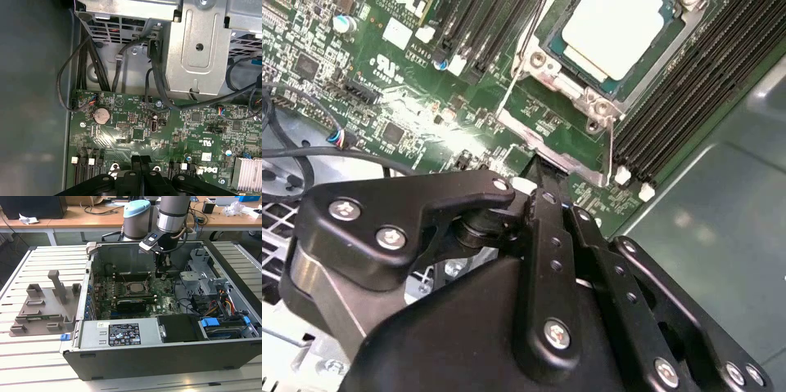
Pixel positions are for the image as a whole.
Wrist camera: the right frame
Operator: So which is further, pixel x=293, y=255 or pixel x=642, y=120?
Robot: pixel x=642, y=120
Operator: From this vantage point, how far off is the green motherboard at x=426, y=122? A rough figure will do. Write numbers in words.
Robot: twenty centimetres
Operator: How far would I have to move to get from pixel x=773, y=157 to the green motherboard at x=426, y=122 in a straight line? A rough figure will do. Write numbers in words.
Robot: nineteen centimetres
Operator: dist pixel x=458, y=168 to pixel x=314, y=237? A rough figure will do. Write numbers in words.
Robot: fifteen centimetres
Operator: pixel x=580, y=152 vs pixel x=697, y=318, which is further away
Robot: pixel x=580, y=152
Operator: What's the distance to pixel x=773, y=157 from the camera position? A rough figure will do. Write numbers in words.
Robot: sixteen centimetres
Operator: From this vantage point, how far off is pixel x=314, y=237? A rough figure will do. Write numbers in words.
Robot: seven centimetres
